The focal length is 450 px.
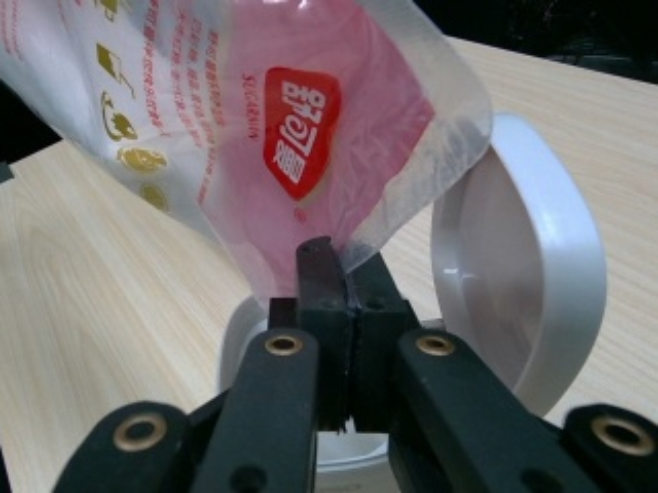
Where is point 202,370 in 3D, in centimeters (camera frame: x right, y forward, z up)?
(-8.0, 27.7, -7.9)

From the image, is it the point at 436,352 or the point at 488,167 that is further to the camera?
the point at 488,167

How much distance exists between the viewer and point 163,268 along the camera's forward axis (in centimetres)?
34.4

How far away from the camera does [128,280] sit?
0.34 m

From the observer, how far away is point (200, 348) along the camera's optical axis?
11.39 inches

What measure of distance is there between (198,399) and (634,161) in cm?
37.2

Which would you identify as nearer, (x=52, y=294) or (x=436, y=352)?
(x=436, y=352)

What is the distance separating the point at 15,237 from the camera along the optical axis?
0.40 meters

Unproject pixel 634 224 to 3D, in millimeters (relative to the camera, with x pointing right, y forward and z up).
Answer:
(210, 324, 15)

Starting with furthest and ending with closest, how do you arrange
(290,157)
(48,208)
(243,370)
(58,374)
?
(48,208), (58,374), (290,157), (243,370)

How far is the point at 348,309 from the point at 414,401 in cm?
2.1

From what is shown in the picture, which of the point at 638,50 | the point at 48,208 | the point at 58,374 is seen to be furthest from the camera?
the point at 638,50

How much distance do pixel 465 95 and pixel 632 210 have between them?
1.027 feet

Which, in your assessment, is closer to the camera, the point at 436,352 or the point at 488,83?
the point at 436,352

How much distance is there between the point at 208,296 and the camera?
12.57 inches

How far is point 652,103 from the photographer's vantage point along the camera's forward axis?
421 millimetres

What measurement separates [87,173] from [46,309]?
183 millimetres

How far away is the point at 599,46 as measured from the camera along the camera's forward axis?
170.9 centimetres

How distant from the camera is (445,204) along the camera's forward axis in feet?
0.52

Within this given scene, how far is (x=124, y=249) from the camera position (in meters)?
0.36

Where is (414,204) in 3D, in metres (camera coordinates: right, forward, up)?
(0.018, 0.095, 0.009)

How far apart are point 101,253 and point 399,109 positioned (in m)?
0.34

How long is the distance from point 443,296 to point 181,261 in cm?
24.0
